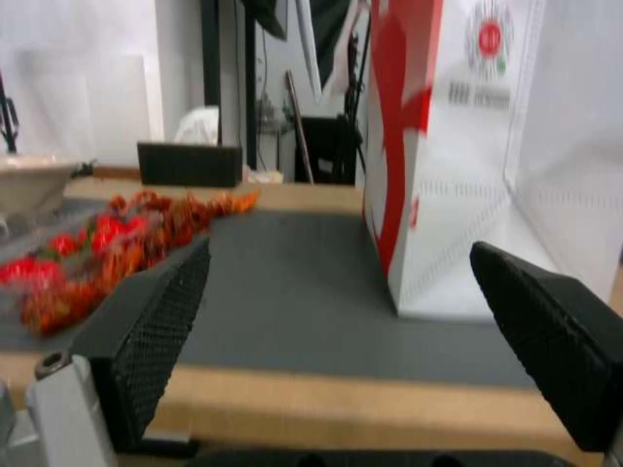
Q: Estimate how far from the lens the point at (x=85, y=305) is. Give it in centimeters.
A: 29.3cm
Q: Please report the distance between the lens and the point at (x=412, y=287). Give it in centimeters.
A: 30.6cm
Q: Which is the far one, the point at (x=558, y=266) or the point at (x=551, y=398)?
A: the point at (x=558, y=266)
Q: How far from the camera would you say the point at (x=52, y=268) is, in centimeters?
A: 30.0cm
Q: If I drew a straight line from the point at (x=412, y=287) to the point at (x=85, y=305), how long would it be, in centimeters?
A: 31.1cm
